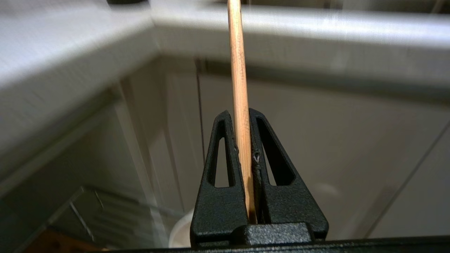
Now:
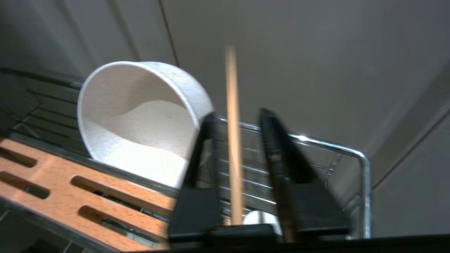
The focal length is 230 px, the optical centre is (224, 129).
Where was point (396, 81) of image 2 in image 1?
[341, 195]
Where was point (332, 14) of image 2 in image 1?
[303, 162]
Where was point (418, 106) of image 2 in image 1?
[356, 209]
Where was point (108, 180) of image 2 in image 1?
out of view
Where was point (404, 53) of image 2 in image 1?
[343, 183]
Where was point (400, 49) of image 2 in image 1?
[340, 181]
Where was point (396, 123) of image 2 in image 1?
[346, 218]
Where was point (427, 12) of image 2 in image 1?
[349, 167]
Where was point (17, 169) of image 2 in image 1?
out of view
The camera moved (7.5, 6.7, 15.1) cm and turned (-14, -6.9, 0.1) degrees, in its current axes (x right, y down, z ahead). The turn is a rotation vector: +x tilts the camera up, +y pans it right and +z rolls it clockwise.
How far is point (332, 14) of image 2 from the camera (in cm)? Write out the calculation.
Same point in image 1: (303, 162)
Lens distortion: small
Corrected for the turn = (303, 162) rotated by (14, 6.9, -0.1) degrees = (335, 105)
Parallax in y = 105 - 14 = 91 px
Pixels from centre = 105 - 129 = -24 px
Depth = (focal length * move down - pixels from centre * move ahead) / parallax = (230 * 6.7 - (-24) * 15.1) / 91 = (1541 - (-362.4)) / 91 = 1903.4 / 91 = 20.9 cm
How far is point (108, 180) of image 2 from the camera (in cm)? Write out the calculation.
Same point in image 1: out of view, so can't triangulate
Depth ~ 17.2 cm
